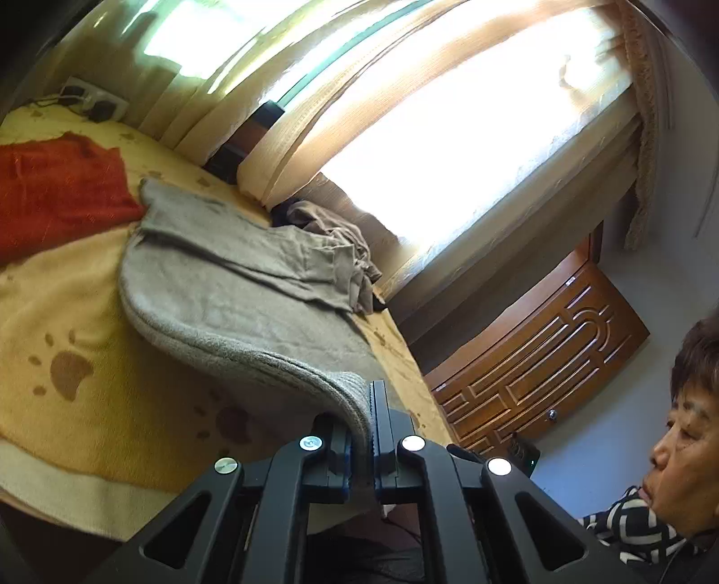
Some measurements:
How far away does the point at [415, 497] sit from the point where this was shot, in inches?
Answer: Estimated at 2.6 in.
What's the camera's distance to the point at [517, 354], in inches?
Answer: Maybe 75.7 in.
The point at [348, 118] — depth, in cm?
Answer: Maybe 49.4 cm.
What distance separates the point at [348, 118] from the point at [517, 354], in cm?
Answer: The distance is about 202.3 cm.
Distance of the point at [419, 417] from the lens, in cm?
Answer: Estimated at 52.5 cm.
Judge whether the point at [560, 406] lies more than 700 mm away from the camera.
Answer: yes
